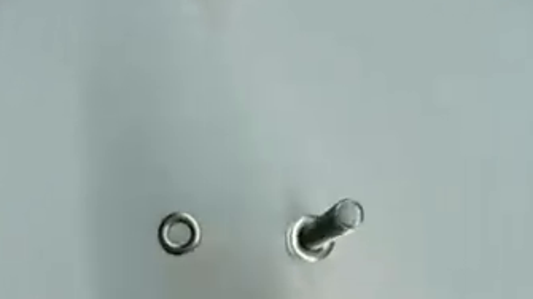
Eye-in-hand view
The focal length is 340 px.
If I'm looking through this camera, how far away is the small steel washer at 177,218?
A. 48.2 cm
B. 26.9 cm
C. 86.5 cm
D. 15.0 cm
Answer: D. 15.0 cm
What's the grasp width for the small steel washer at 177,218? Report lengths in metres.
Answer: 0.019 m
